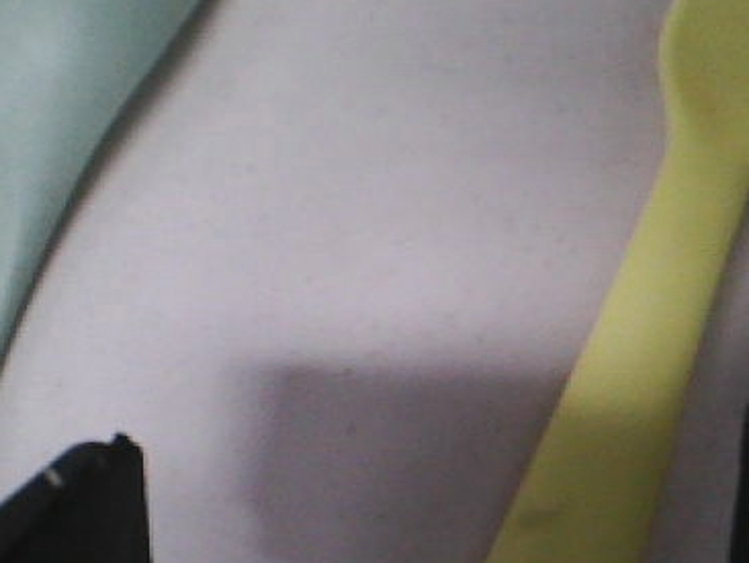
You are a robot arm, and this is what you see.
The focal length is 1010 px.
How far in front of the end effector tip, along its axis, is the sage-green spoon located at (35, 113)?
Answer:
4.7cm
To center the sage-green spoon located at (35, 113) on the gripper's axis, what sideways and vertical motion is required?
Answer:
5.9cm left, 3.5cm up
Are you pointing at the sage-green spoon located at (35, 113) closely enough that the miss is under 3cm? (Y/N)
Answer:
N
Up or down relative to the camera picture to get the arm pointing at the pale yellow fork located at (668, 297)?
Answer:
up
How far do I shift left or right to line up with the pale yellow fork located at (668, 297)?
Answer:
3.2cm right
